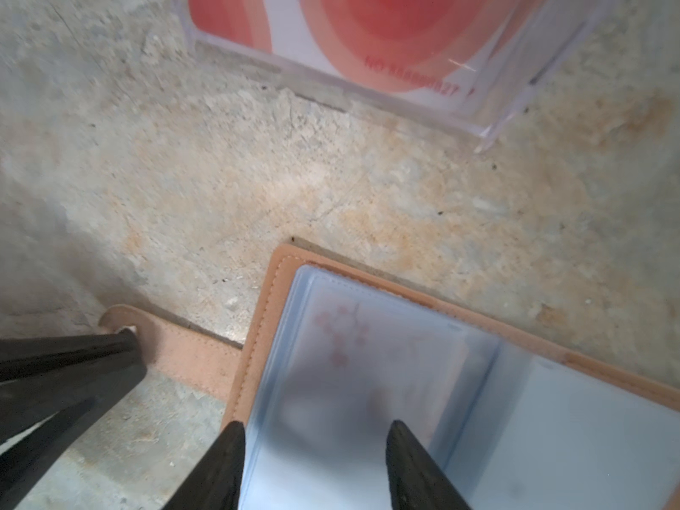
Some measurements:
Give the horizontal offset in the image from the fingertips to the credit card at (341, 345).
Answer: 1.0 cm to the right.
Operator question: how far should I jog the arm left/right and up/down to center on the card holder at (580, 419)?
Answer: 9.1 cm to the right, then 0.2 cm up.
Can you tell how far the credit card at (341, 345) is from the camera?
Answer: 10.5 cm.
